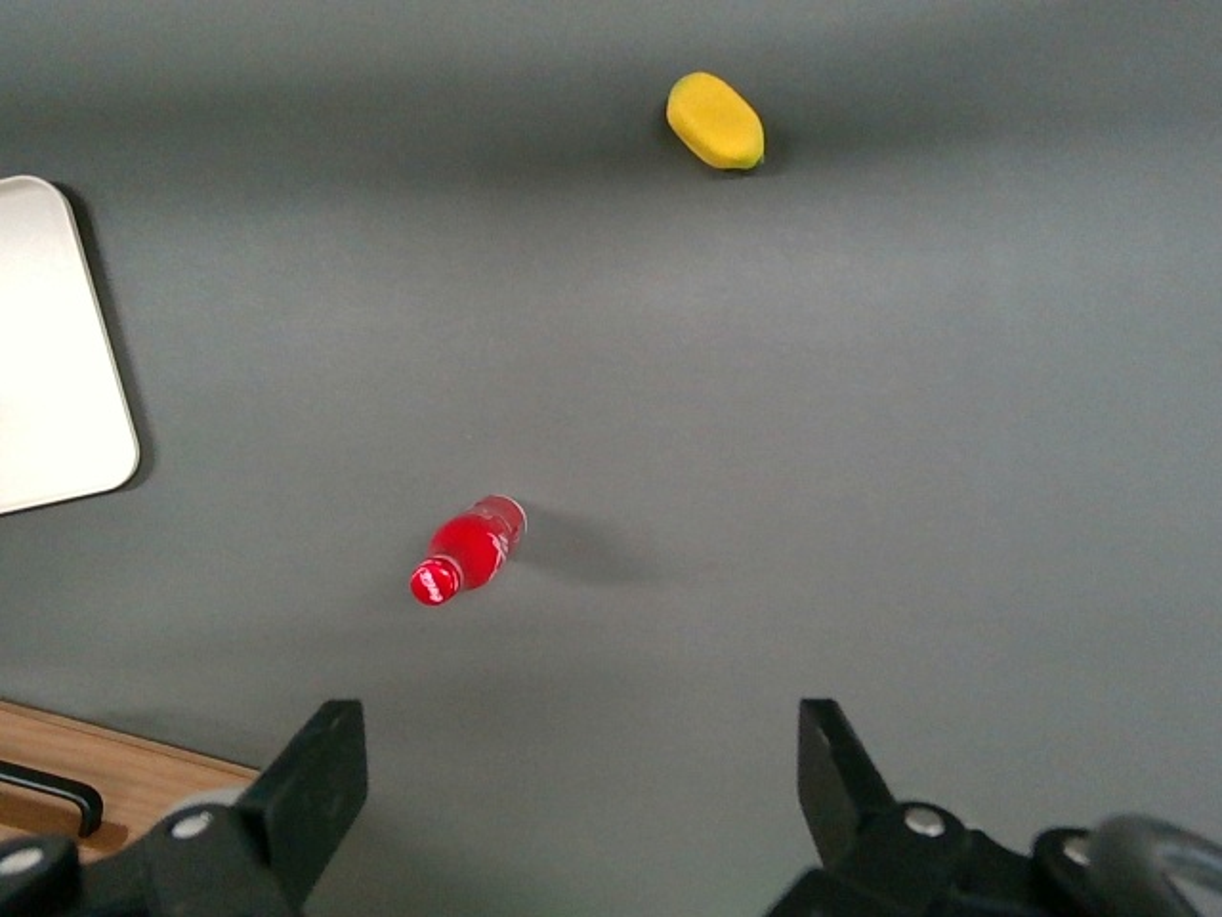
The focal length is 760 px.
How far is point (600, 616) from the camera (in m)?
0.633
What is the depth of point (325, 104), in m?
0.581
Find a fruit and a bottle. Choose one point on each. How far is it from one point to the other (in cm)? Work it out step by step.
Fruit: pixel (716, 119), depth ≈ 52.8 cm
Bottle: pixel (463, 551), depth ≈ 49.1 cm
Gap in the image plane ≈ 34.1 cm
Depth gap = 52.8 - 49.1 = 3.7 cm
Straight-line distance = √(gap in the image plane² + depth gap²) = √(34.1² + 3.7²) = 34.3 cm
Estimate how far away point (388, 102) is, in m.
0.578
